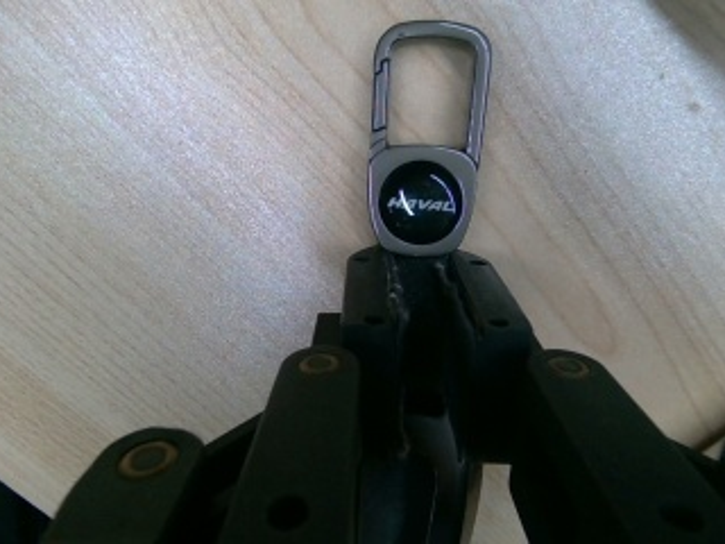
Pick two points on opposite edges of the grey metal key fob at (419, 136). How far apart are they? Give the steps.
True size ≈ 2.2 cm
Endpoints: (372, 133), (480, 142)
Apparent size = √((480 - 372)² + (142 - 133)²) = 108 px
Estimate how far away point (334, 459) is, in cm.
5.5
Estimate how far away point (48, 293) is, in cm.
11.0
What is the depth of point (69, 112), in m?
0.099
